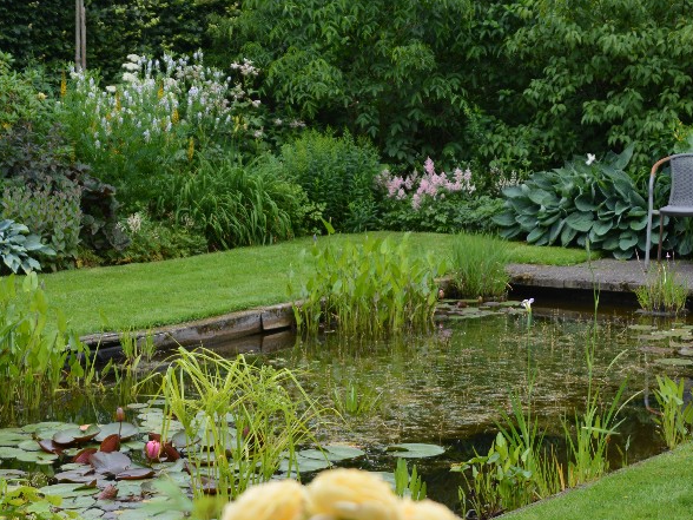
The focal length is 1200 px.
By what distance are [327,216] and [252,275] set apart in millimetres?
2792

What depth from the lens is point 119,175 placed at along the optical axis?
10.5 m

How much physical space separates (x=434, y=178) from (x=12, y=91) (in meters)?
4.26

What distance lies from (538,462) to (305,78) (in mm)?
8804

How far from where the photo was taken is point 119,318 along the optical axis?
288 inches

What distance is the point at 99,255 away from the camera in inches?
389

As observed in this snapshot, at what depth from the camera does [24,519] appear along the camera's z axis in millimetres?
3669

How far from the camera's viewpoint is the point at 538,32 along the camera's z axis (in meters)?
12.3

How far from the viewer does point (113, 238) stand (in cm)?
984

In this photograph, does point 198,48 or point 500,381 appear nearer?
point 500,381

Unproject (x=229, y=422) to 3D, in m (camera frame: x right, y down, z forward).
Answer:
(-0.52, 0.72, 5.29)

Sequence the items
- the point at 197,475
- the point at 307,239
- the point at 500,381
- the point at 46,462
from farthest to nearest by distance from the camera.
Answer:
the point at 307,239, the point at 500,381, the point at 46,462, the point at 197,475

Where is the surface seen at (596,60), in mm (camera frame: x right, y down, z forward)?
(2502, -1990, 11996)

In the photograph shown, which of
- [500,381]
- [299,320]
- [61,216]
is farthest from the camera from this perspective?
[61,216]

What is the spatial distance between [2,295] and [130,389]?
2.75ft

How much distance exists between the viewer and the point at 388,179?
40.5ft

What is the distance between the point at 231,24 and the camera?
13596mm

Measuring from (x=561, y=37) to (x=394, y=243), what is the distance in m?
4.40

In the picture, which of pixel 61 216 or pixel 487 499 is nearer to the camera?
pixel 487 499

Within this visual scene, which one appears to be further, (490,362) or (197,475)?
(490,362)

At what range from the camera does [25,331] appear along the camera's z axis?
18.6ft

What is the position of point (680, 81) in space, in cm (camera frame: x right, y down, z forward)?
(326, -173, 1171)

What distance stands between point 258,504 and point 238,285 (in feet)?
25.2
